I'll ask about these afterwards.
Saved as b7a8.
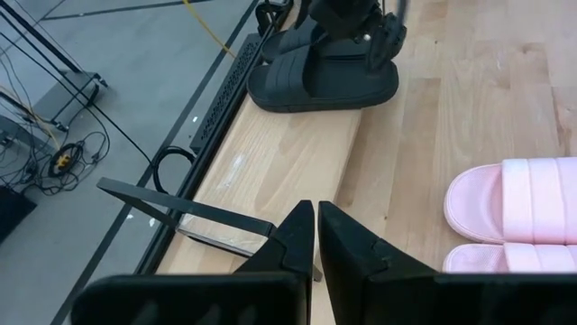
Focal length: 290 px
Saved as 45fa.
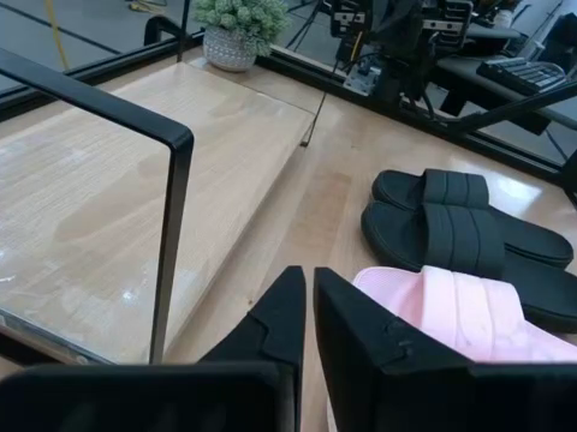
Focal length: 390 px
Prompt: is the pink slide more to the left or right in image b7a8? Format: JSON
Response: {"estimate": "right"}

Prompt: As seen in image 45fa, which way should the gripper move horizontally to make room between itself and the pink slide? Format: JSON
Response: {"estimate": "left"}

